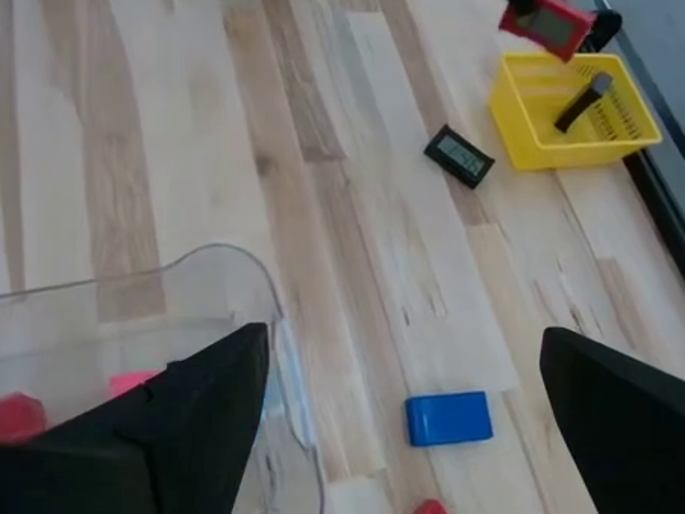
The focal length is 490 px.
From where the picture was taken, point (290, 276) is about 399 mm away.
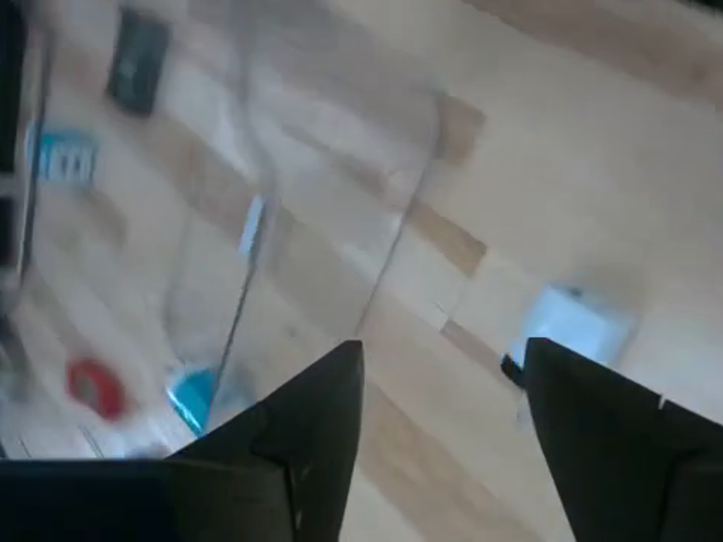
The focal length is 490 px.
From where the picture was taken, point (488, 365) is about 196 mm away.
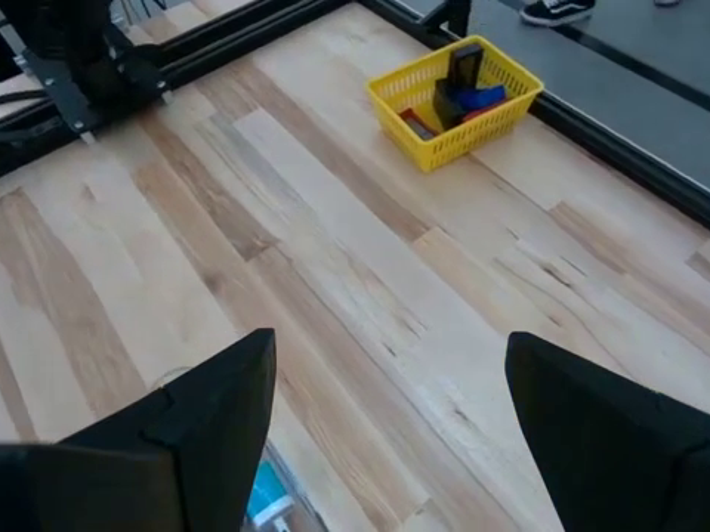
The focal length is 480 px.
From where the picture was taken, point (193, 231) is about 489 mm away.
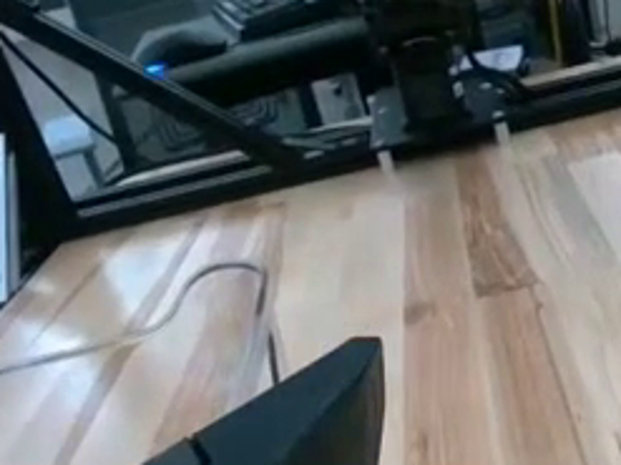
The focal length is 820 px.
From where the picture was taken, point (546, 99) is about 744 mm away.
